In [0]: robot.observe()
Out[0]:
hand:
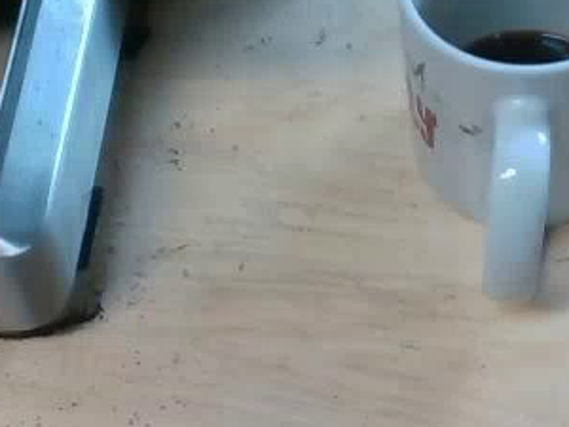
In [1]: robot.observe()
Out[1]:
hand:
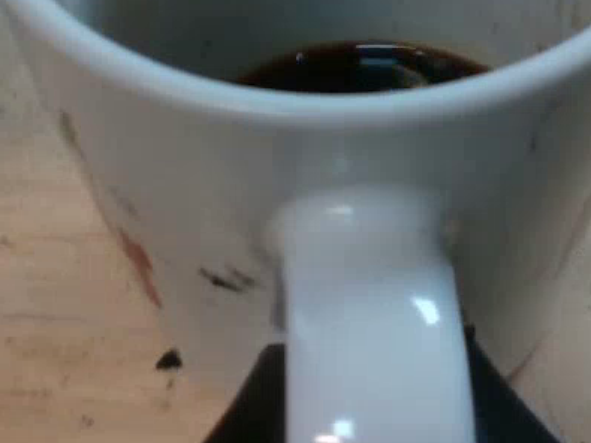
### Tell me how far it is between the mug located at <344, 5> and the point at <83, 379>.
8.9 cm.

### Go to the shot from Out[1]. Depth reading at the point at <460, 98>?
9.0 cm.

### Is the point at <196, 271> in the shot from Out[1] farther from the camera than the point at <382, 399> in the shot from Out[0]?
No.

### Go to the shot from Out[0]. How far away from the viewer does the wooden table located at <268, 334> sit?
41.1 cm.

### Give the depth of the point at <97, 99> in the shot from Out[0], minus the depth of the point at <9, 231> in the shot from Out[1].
24.0 cm.

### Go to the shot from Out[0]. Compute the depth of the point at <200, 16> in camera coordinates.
49.1 cm.

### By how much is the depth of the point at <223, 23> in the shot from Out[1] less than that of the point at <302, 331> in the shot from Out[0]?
23.3 cm.

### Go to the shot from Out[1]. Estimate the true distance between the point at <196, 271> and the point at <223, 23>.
7.4 cm.

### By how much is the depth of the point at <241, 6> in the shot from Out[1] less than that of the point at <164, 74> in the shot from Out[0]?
30.0 cm.

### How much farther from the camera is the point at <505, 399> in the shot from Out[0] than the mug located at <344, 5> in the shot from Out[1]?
20.3 cm.

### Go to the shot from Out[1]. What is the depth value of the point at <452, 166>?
9.6 cm.

